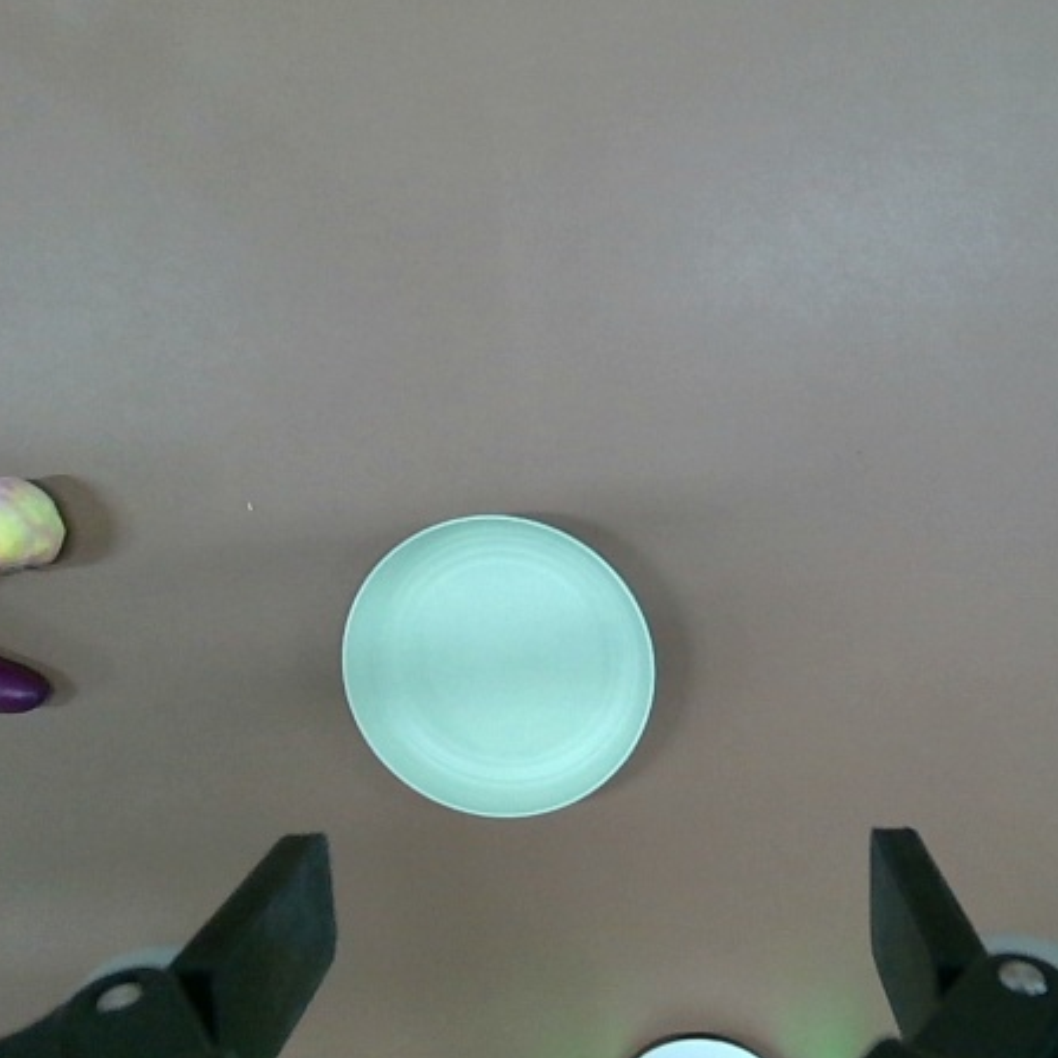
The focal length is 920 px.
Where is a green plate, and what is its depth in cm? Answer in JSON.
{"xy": [497, 645], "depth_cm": 66.3}
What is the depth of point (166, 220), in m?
0.633
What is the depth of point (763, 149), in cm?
60.5
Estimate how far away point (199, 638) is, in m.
0.682
